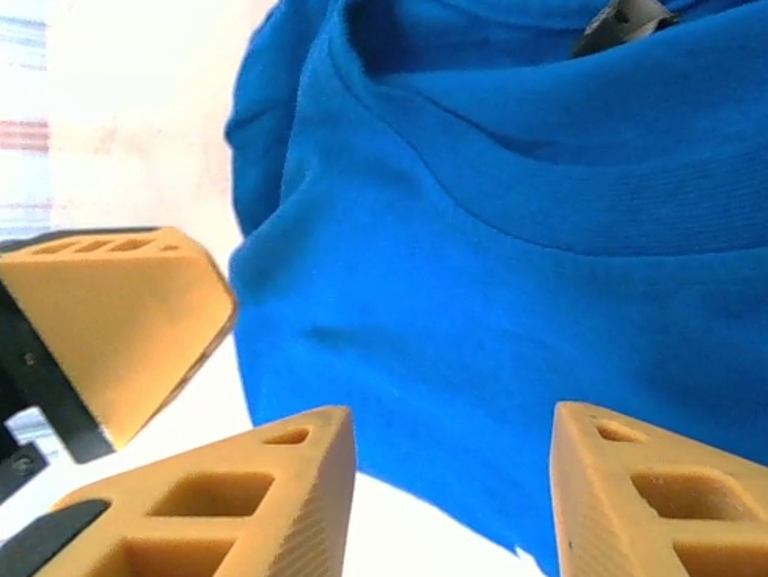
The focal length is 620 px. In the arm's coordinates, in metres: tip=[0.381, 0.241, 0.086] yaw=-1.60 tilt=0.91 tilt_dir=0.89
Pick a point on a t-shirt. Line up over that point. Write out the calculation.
T-shirt: pixel (611, 246)
Spot straight below the gripper: (584, 392)
Error right in the picture ≈ 0.007 m
Error up in the picture ≈ 0.028 m
Picture right, in the arm's axes = (cos(yaw), sin(yaw)) = (cos(-1.60), sin(-1.60)) = (-0.029, -1.000)
Picture up, in the arm's axes = (-sin(yaw), cos(yaw)) = (1.000, -0.029)
Move = error right * picture right + error up * picture up = 0.007 * (-0.029, -1.000) + 0.028 * (1.000, -0.029) = (0.028, -0.008) m
Goal = tip + move = (0.381, 0.241) + (0.028, -0.008) = (0.409, 0.233) m
Distance to move = sqrt(0.028^2 + (-0.008)^2) = 0.029 m
Lined up before the move (within 0.02 m)? 0.029 >= 0.02, so no
